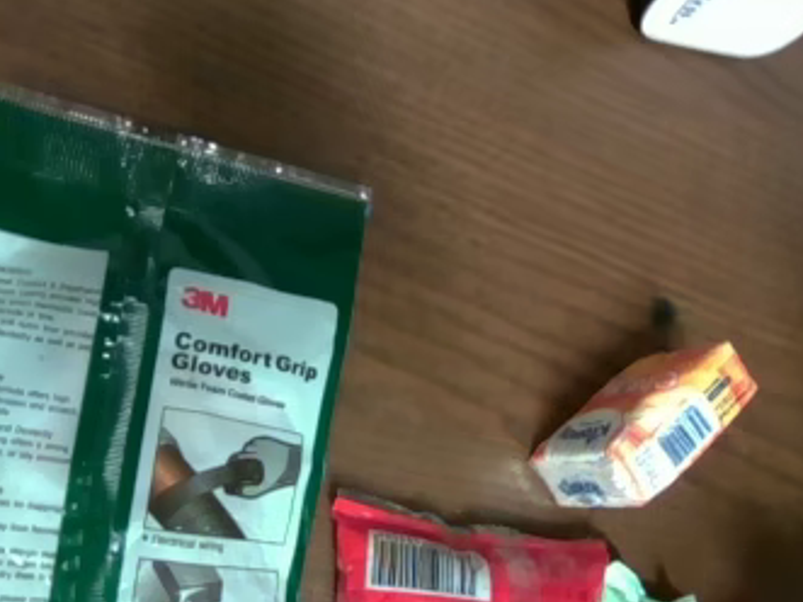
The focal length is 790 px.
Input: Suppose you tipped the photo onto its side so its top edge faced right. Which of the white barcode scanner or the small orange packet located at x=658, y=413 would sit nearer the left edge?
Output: The small orange packet
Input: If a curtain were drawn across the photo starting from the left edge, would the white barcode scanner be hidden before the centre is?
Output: No
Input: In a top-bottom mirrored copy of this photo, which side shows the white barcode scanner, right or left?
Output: Right
